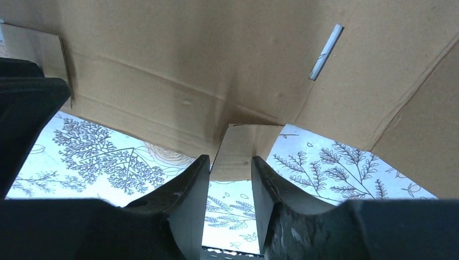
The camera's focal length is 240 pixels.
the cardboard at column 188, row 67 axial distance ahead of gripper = 3 cm
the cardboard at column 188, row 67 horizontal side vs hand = left
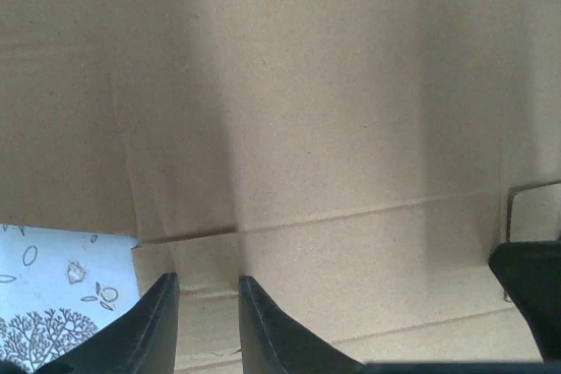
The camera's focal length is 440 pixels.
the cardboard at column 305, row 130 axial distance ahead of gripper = 4 cm
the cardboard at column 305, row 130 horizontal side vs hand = right
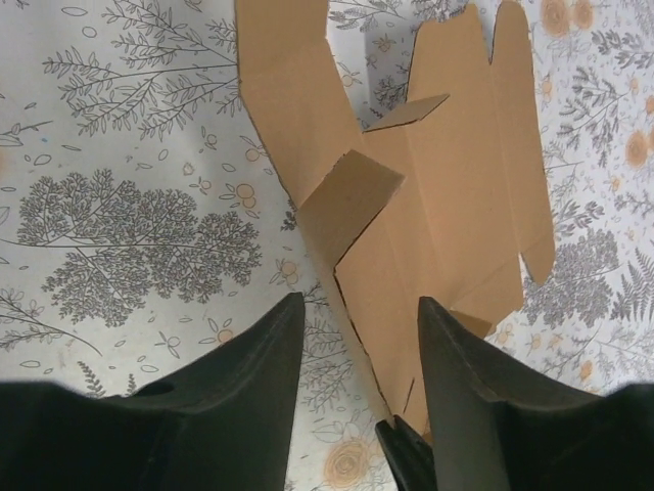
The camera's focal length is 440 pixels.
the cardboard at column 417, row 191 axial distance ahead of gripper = 17 cm
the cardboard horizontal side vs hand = right
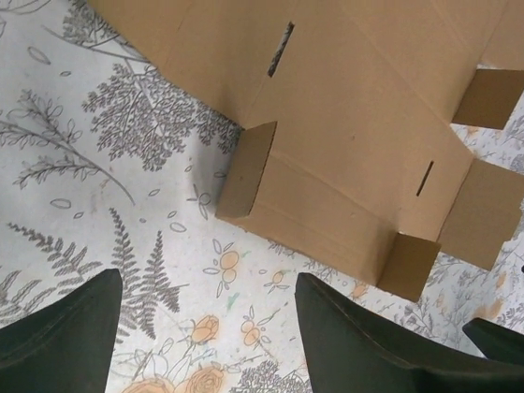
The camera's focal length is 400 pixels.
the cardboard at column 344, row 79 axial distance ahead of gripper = 14 cm
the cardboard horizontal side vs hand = right
